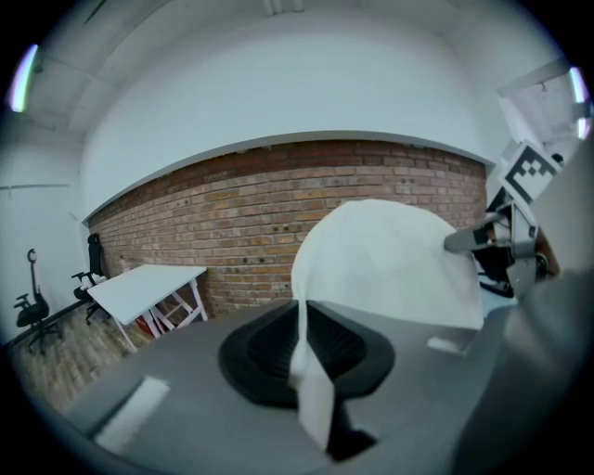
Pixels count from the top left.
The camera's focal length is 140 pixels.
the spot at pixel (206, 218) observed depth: 78 cm
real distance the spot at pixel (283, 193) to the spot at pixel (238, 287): 66 cm
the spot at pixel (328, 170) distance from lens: 71 cm
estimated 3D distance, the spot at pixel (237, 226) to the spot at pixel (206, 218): 22 cm
